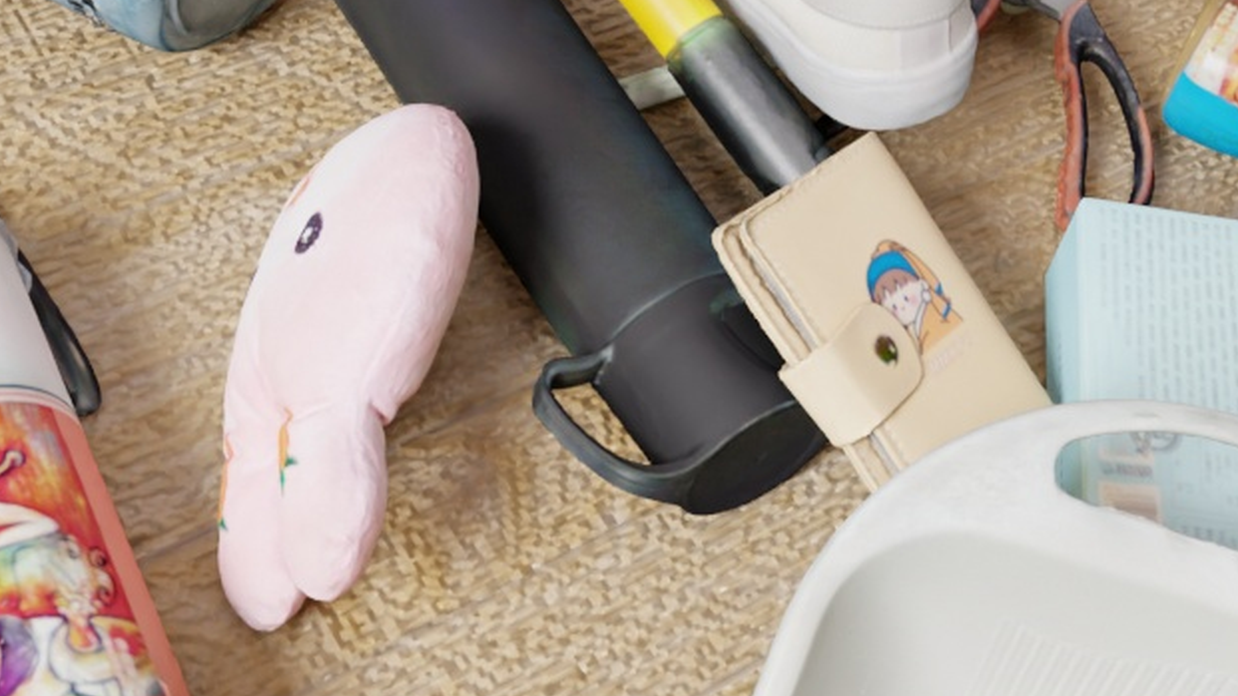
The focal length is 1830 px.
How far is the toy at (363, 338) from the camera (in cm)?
55.0
